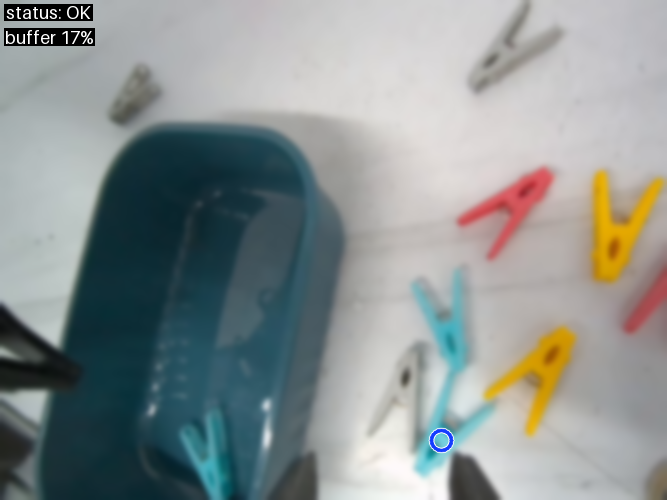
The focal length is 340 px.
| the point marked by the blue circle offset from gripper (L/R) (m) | 0.031 right |
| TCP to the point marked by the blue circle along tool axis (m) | 0.075 |
